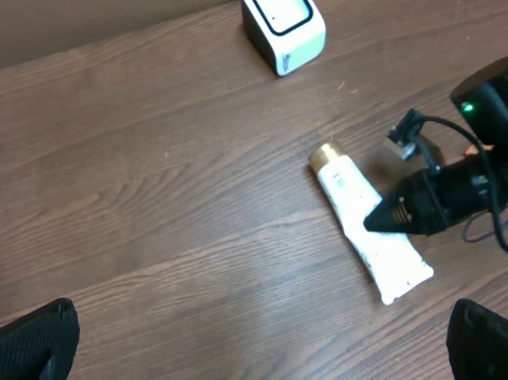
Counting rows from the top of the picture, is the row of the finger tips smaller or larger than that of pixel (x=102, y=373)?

smaller

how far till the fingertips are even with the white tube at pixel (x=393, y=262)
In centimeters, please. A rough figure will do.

29

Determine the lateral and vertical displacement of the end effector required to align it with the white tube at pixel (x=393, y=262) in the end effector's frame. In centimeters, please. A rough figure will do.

right: 17, then down: 20

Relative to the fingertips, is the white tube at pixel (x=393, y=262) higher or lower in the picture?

higher

